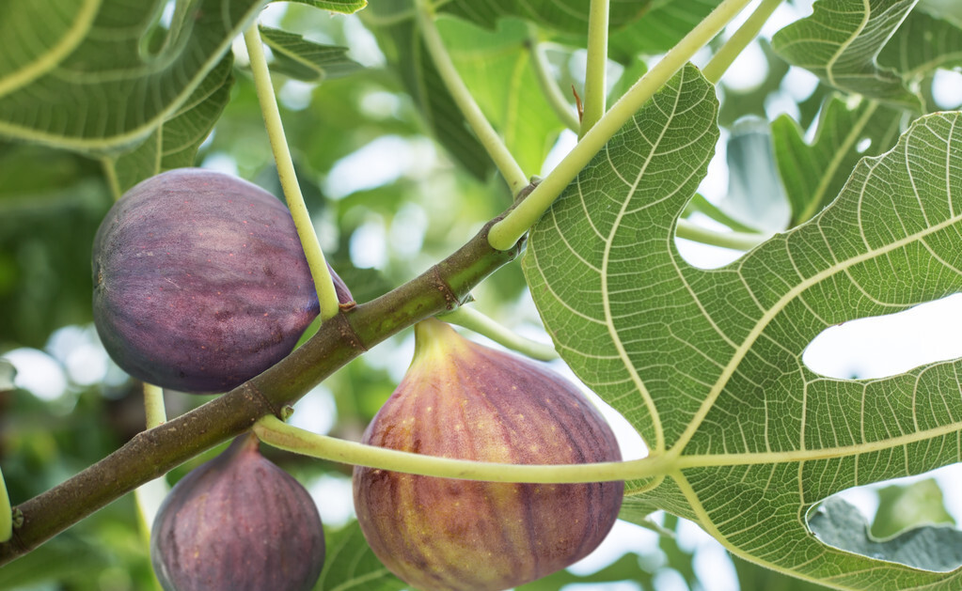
Comparing the surface at (25, 69) and the purple fig located at (201, 282), the smaller distance from the camera belongs to the surface at (25, 69).
The surface at (546, 441) appears at a camera distance of 25.3 cm.
From the viewpoint of this photo, the surface at (402, 435) is 25.7 cm away.
The image puts the surface at (757, 292) at a depth of 24.9 cm.
